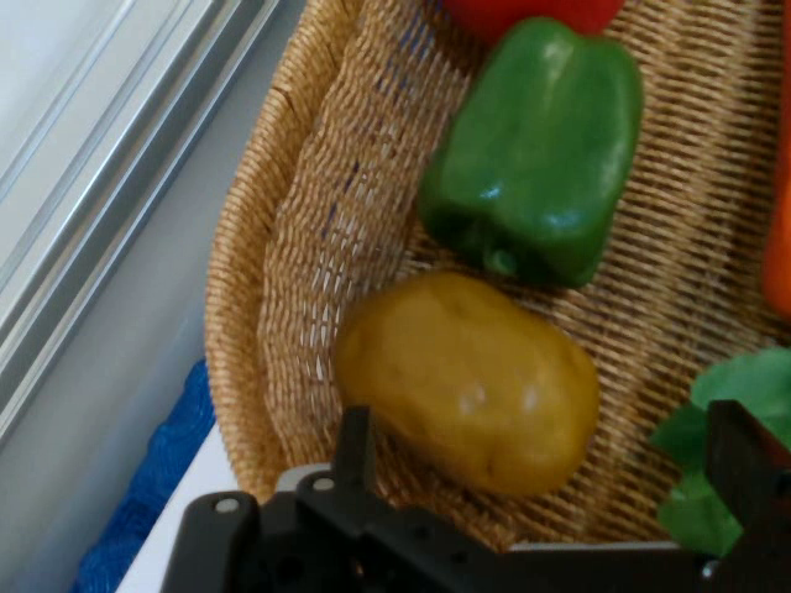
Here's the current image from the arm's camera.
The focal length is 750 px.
Would you mind estimating how wide the yellow-brown potato is in inches? Approximately 2.3 in
Am I right that the green pepper is wider than 4 in? (Y/N) N
How long is the yellow-brown potato from one end to the other in inches? Approximately 3.5 in
Depth of the wicker basket from the viewer in inches? Approximately 11.0 in
